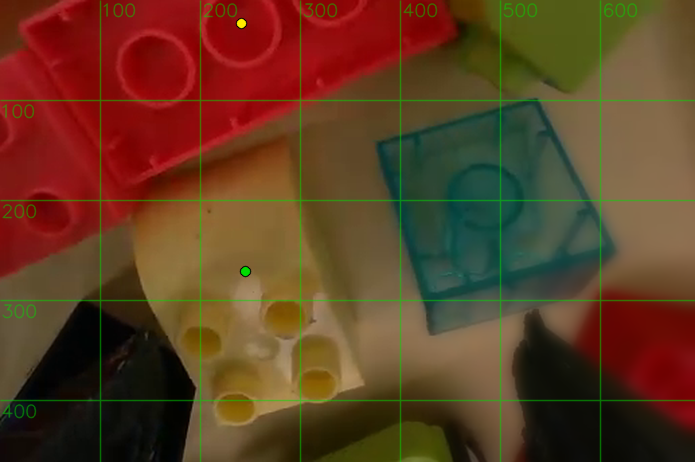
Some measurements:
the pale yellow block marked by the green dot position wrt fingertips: 16 mm to the left / 12 mm up / 9 mm forward.
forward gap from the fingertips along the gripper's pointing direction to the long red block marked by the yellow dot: 21 mm.
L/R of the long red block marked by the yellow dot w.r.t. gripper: Left.
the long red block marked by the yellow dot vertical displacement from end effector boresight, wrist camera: 56 mm up.
